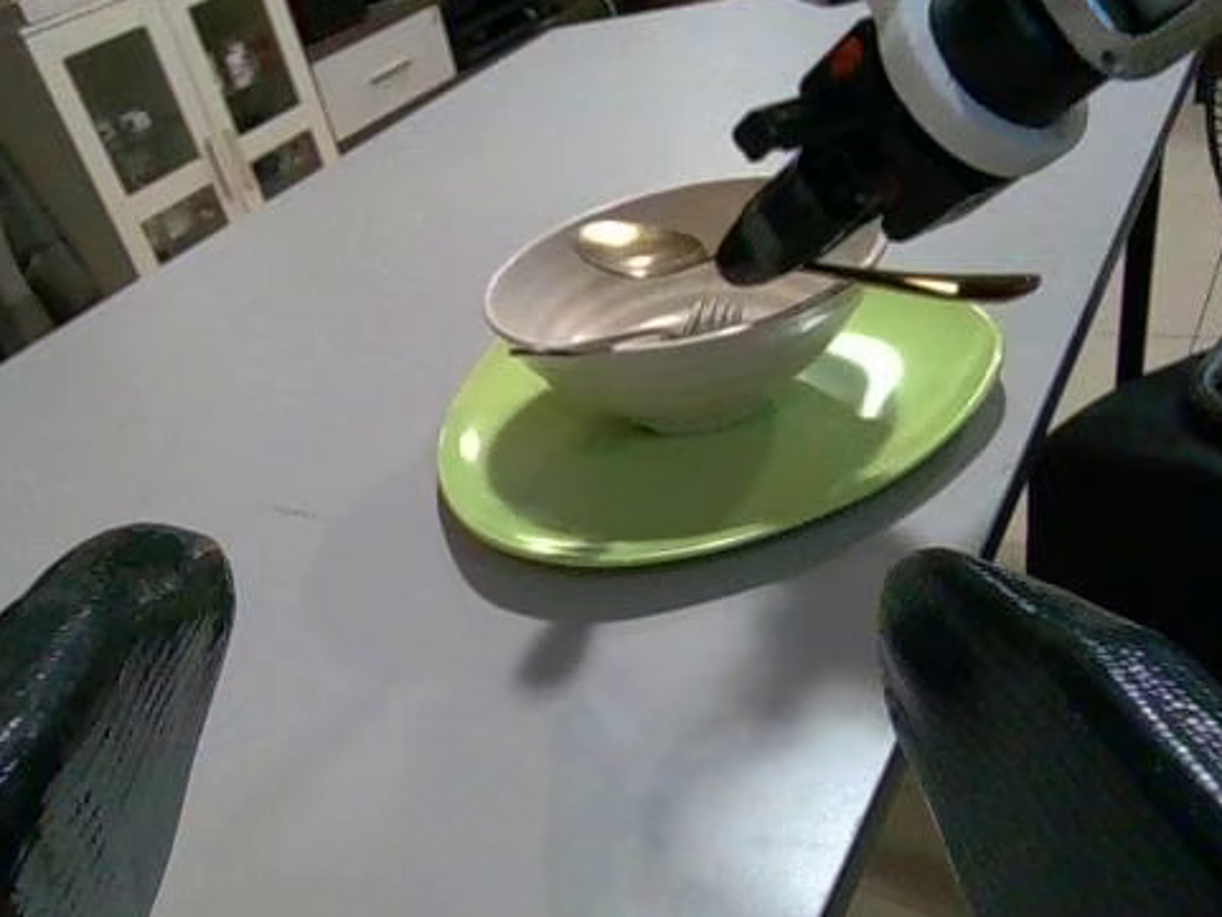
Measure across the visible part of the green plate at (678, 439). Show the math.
Physical span ≈ 19.8 cm
Edge pixels: (441, 475), (984, 394)
Span in pixels = sqrt((984 - 441)^2 + (475 - 394)^2) = 549 px
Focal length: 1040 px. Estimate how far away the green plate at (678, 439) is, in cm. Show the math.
Distance = focal length * physical span / span in pixels = 1040 * 19.8 / 549 = 37.5 cm
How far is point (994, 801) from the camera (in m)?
0.081
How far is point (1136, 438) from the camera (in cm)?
88.2
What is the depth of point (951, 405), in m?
0.359
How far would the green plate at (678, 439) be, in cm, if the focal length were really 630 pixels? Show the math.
Distance = focal length * physical span / span in pixels = 630 * 19.8 / 549 = 22.7 cm
